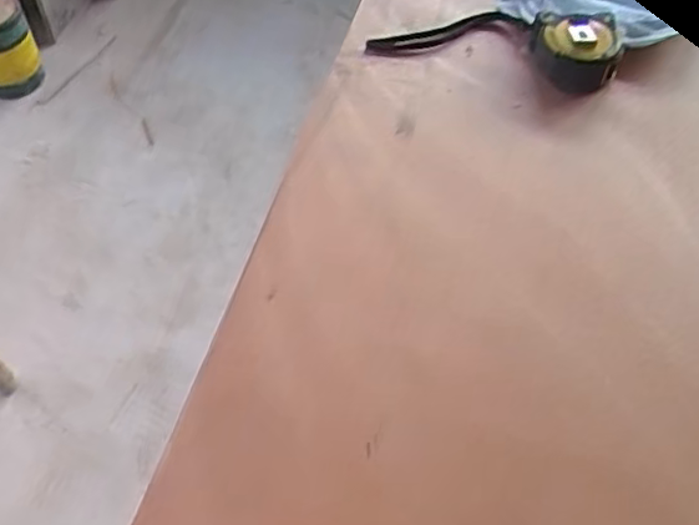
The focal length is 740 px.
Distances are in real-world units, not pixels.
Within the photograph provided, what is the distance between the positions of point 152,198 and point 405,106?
1.304 meters

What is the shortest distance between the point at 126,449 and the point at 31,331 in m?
0.400

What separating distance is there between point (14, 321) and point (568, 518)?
55.93 inches

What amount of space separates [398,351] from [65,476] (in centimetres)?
107.0

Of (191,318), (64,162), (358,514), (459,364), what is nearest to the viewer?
(358,514)

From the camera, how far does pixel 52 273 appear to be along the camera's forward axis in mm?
1624

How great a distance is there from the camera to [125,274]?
1.641 metres

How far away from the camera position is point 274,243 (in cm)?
51.3

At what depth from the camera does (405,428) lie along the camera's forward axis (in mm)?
453

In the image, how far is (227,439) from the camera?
0.448 metres

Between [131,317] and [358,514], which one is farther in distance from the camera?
[131,317]

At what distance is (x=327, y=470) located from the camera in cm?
44.0

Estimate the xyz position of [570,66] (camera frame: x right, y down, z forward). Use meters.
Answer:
(0.184, -0.163, 0.619)

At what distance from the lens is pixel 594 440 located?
452 millimetres

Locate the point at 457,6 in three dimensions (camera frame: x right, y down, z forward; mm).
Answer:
(102, -241, 700)

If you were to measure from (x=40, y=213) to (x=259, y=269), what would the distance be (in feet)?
4.672

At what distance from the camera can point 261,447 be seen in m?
0.446

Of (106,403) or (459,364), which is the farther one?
(106,403)

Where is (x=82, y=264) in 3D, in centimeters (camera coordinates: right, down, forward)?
(-60.5, 0.6, 166.1)

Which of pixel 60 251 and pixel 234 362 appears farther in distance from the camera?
pixel 60 251

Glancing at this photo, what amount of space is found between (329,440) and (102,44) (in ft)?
7.446

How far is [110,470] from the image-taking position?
4.354 ft

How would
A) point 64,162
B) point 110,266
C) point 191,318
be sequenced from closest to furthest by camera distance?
point 191,318
point 110,266
point 64,162
